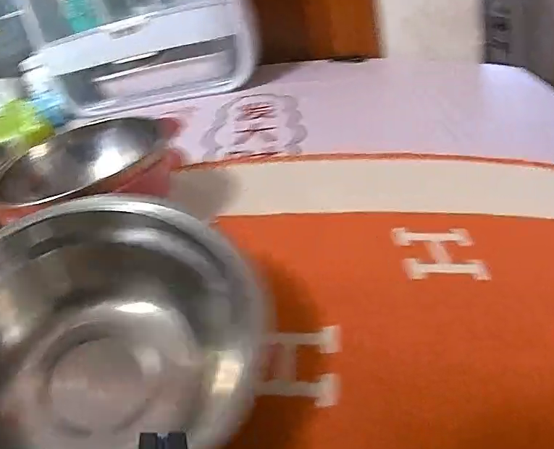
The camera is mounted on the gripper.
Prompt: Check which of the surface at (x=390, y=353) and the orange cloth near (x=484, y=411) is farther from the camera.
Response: the surface at (x=390, y=353)

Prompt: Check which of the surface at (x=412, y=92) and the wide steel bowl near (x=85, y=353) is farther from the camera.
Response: the surface at (x=412, y=92)

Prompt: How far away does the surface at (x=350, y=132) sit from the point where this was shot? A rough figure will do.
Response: It's 39 centimeters away.

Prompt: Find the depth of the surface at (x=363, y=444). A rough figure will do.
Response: Depth: 16 centimeters.

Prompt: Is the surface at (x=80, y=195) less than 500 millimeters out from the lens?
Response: Yes

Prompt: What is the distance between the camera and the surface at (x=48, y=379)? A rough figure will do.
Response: Looks like 17 centimeters.

